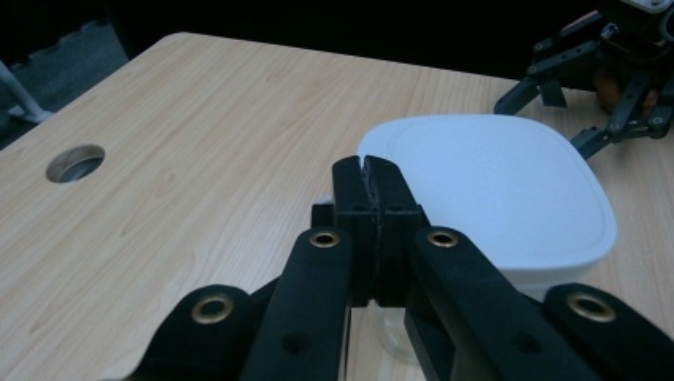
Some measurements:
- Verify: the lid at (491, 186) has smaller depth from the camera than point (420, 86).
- yes
